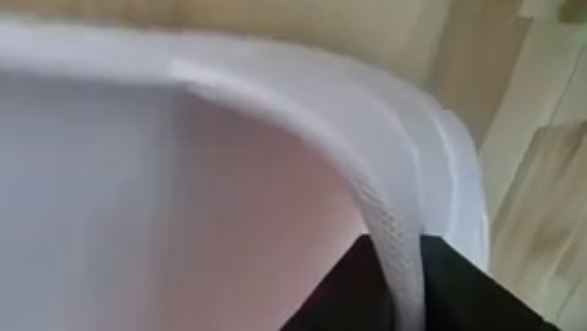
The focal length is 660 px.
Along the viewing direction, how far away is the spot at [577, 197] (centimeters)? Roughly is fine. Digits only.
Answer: 29
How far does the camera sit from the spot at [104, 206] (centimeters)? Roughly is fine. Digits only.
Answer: 13
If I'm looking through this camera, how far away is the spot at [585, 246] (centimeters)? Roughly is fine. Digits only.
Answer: 34
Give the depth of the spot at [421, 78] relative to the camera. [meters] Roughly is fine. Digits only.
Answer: 0.18
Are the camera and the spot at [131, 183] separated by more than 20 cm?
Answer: No
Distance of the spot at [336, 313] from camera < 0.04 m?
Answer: No
